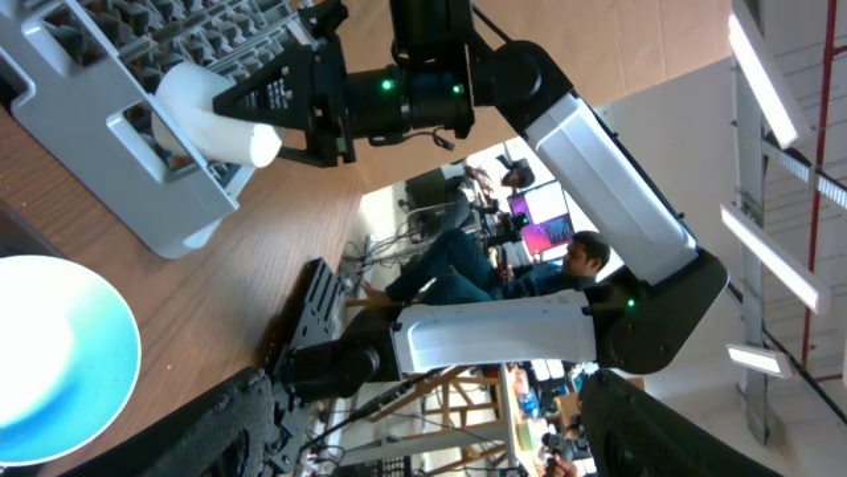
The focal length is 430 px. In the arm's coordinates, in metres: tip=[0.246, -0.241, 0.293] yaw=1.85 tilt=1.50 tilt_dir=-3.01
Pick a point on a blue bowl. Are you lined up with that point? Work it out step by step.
Blue bowl: at (69, 330)
Spot straight below the gripper: left of the picture
Error right in the picture ≈ 0.031 m
Error up in the picture ≈ 0.147 m
Picture right, in the arm's axes = (cos(yaw), sin(yaw)) = (cos(1.85), sin(1.85)) = (-0.276, 0.961)
Picture up, in the arm's axes = (-sin(yaw), cos(yaw)) = (-0.961, -0.276)
Move = error right × picture right + error up × picture up = 0.031 × (-0.276, 0.961) + 0.147 × (-0.961, -0.276) = (-0.150, -0.011) m
Goal = tip + move = (0.246, -0.241) + (-0.150, -0.011) = (0.096, -0.252) m
Distance to move = √((-0.150)² + (-0.011)²) = 0.150 m
Lined up (within 0.02 m)? 0.150 ≥ 0.02, so no
